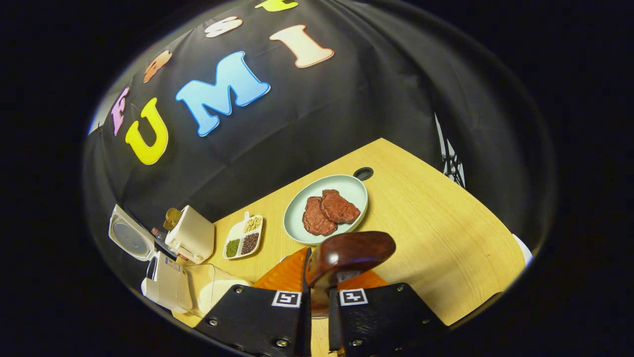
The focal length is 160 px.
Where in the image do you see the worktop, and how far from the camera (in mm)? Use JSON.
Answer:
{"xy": [426, 217], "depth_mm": 216}

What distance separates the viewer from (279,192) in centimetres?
53.3

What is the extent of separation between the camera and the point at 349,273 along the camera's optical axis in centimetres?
6.1

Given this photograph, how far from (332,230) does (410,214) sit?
0.485 ft

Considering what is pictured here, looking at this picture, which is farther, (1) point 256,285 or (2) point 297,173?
(2) point 297,173

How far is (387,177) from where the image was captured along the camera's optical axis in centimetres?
34.3

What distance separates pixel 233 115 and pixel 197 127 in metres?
0.17

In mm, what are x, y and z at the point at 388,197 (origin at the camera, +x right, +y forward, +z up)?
(139, 296, -35)

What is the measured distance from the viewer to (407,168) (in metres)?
0.33

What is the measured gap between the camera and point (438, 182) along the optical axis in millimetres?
252

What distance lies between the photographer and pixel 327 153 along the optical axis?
0.62 m

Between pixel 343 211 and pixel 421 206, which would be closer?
pixel 421 206

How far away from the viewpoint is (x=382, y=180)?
0.34 metres

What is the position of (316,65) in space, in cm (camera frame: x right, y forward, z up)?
(-0.8, 44.0, 49.2)

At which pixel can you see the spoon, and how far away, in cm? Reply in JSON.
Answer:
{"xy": [349, 255], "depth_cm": 5.4}

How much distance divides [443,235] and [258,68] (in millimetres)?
754

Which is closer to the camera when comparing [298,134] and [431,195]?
[431,195]

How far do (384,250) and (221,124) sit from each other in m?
0.66

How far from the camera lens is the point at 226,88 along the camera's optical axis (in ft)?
1.43
